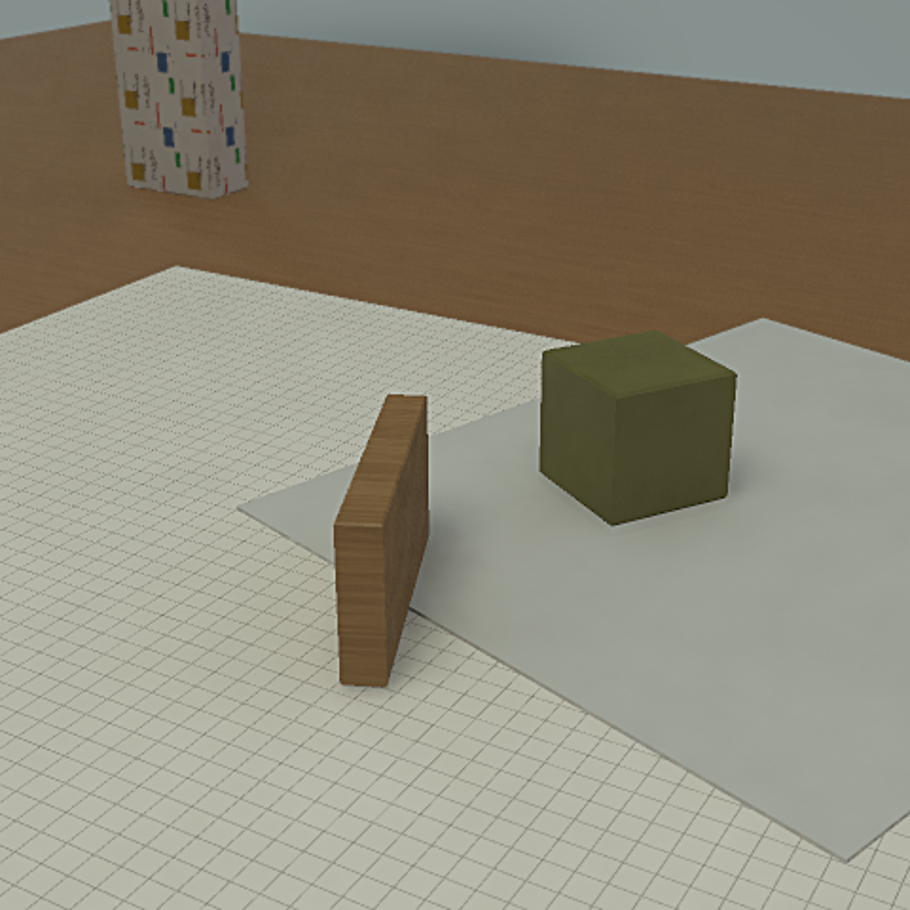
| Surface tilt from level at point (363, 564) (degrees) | 90 |
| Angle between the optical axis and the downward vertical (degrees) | 66 |
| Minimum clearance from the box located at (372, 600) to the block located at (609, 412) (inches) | 3 |
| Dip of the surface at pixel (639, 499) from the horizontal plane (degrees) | 90 |
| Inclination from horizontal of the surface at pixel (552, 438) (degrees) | 90 |
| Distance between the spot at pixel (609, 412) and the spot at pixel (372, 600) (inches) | 6 |
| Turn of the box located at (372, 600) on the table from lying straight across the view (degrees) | 84 |
